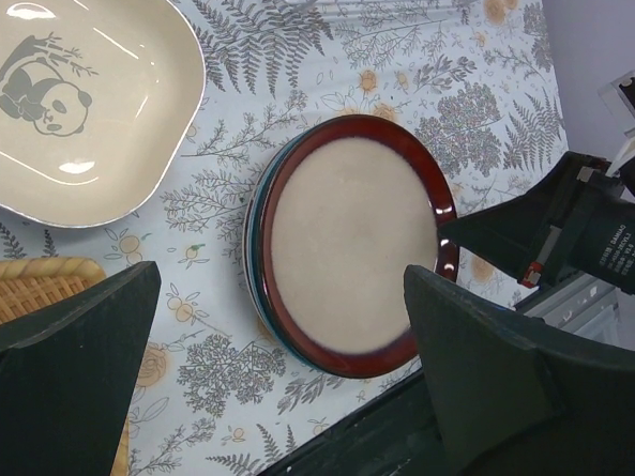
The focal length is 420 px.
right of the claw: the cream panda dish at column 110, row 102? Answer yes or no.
no
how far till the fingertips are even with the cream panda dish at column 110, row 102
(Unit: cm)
13.8 centimetres
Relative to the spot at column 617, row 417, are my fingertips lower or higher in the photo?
higher
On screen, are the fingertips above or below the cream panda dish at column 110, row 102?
below
